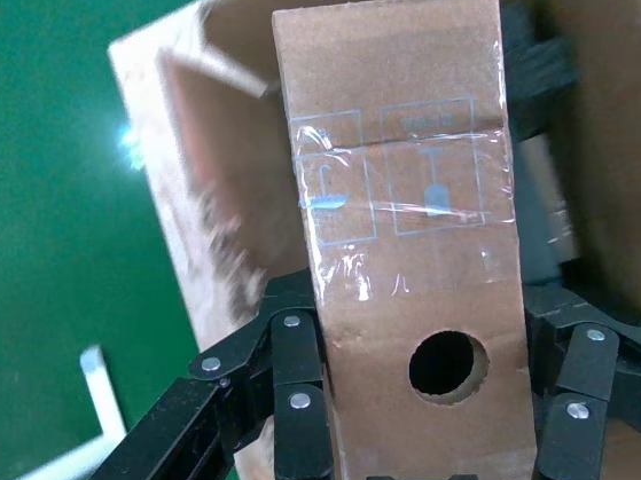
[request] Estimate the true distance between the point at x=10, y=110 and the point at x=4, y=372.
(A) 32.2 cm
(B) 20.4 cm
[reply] A
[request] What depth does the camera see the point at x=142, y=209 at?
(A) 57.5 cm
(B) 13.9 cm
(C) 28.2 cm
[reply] A
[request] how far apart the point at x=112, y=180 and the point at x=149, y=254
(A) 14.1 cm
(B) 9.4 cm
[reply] B
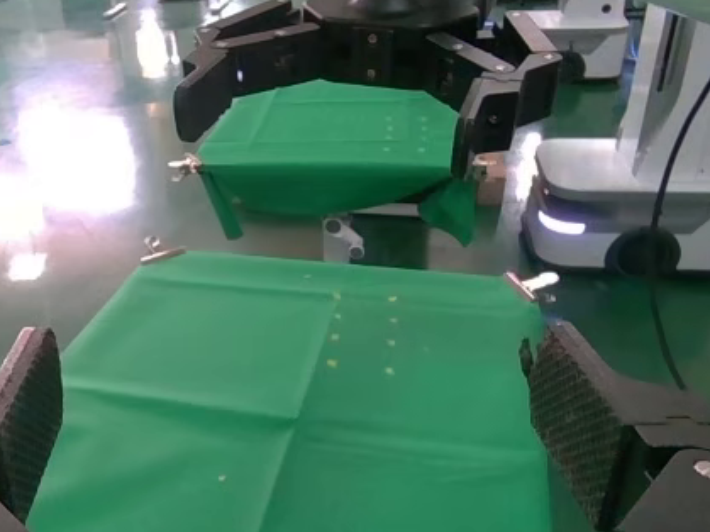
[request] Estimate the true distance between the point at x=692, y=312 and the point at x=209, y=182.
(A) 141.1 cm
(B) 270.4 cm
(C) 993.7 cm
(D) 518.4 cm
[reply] A
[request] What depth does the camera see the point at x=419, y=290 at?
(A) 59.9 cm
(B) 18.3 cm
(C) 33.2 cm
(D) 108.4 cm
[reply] D
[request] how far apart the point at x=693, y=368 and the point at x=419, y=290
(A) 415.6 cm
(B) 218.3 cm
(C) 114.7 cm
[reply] C
